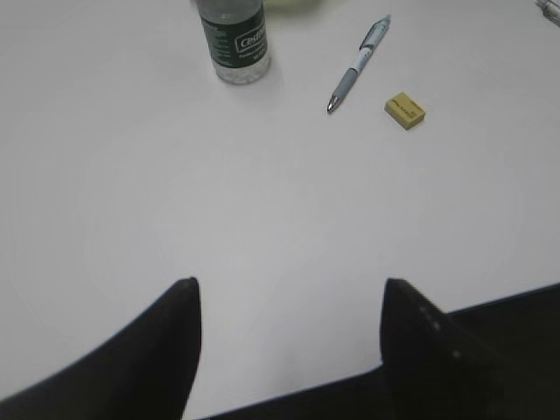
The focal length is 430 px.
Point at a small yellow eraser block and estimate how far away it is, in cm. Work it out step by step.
Position in the image: (405, 110)
Edges: (392, 97), (417, 123)
Apparent size = sqrt((417 - 392)^2 + (123 - 97)^2) = 36 px
True size: about 3.5 cm
Distance = focal length * true size / apparent size = 430 * 3.5 / 36 = 41.8 cm
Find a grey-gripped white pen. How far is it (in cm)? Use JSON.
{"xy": [359, 64], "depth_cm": 43.2}
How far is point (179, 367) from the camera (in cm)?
10.1
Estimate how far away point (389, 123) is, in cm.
40.7
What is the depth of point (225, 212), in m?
0.370
